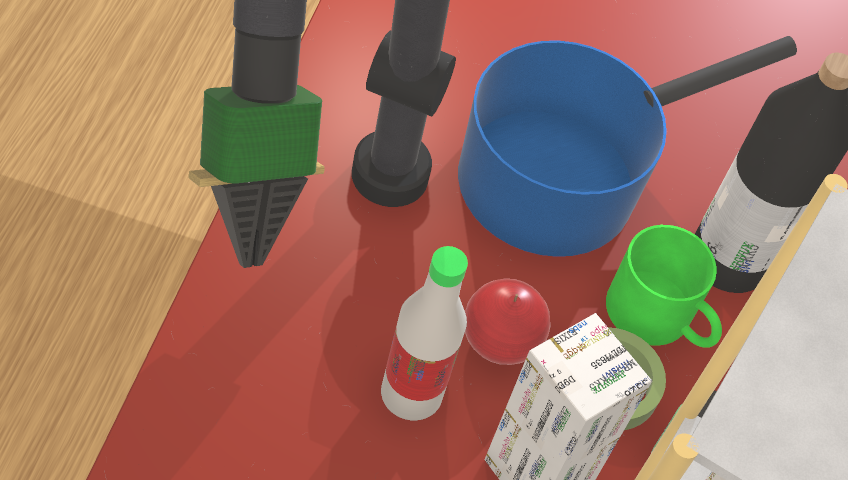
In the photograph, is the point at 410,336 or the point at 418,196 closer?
the point at 410,336

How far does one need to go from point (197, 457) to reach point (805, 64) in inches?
34.30

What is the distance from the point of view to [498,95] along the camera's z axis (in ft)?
4.988

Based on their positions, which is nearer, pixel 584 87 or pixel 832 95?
pixel 832 95

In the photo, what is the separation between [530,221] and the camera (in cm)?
142.6

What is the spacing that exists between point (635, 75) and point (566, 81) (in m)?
0.087

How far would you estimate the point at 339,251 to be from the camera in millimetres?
1436

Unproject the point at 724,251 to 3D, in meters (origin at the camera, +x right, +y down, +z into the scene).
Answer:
(0.305, 0.012, 1.433)

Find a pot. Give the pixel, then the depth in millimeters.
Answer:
(572, 141), 1557 millimeters

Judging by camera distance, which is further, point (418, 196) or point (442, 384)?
point (418, 196)

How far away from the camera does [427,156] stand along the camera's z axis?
147.6 cm

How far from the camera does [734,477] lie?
1.849 feet

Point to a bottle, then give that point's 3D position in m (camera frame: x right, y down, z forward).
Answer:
(777, 174), at (0.330, -0.061, 1.319)

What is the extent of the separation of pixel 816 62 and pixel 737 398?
3.895ft

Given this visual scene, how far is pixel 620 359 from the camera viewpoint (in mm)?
1164

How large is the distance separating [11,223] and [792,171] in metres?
1.616

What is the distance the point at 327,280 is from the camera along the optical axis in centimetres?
141.4

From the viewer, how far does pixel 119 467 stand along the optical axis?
127.1cm

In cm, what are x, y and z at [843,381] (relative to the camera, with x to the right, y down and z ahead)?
(17.7, 6.0, 59.5)
